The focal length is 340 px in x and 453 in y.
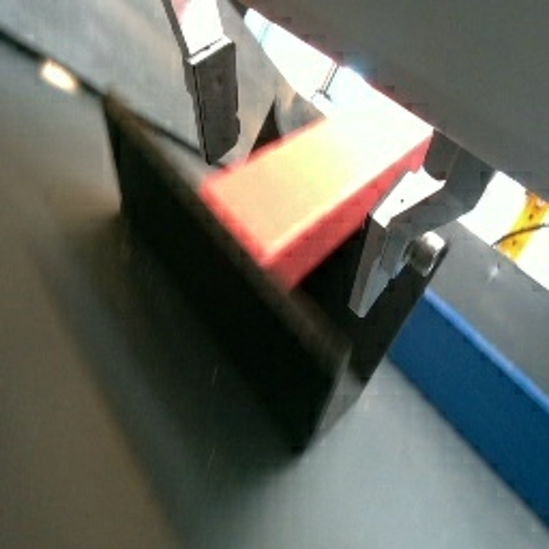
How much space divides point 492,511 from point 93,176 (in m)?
0.252

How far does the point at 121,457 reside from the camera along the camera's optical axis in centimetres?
7.2

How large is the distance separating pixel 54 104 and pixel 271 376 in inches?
7.72

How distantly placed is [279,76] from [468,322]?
455mm

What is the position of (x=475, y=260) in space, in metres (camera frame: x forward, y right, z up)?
(0.533, 0.332, 0.017)

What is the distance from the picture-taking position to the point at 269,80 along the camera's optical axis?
578 millimetres

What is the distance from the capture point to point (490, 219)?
1788 mm

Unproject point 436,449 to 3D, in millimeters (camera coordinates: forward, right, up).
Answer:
(198, 100, -78)

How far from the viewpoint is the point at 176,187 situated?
0.356 ft

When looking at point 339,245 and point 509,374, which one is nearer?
point 339,245

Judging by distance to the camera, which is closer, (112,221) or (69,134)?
(112,221)

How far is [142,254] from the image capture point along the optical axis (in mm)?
142

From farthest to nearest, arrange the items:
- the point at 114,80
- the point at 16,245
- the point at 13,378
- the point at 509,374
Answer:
the point at 114,80 > the point at 509,374 > the point at 16,245 > the point at 13,378

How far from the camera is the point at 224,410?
10.4 centimetres

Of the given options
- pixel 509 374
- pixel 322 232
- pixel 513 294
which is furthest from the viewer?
pixel 513 294

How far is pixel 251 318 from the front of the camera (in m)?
0.102

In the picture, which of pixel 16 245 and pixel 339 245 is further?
pixel 339 245

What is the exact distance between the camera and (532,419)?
230 millimetres

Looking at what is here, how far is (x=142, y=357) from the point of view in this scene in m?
0.098

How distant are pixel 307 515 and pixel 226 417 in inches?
1.24

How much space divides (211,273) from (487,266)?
1.814ft

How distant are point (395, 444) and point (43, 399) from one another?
0.154m

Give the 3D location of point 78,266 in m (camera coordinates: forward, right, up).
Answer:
(0.109, -0.062, 0.002)
